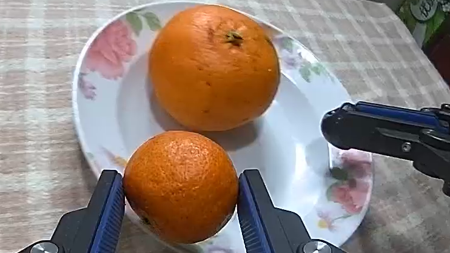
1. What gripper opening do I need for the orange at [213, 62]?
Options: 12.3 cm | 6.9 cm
6.9 cm
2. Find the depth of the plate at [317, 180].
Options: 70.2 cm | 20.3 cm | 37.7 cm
20.3 cm
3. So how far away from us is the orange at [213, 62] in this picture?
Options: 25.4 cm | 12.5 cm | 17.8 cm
17.8 cm
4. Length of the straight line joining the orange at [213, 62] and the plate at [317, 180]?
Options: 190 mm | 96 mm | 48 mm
96 mm
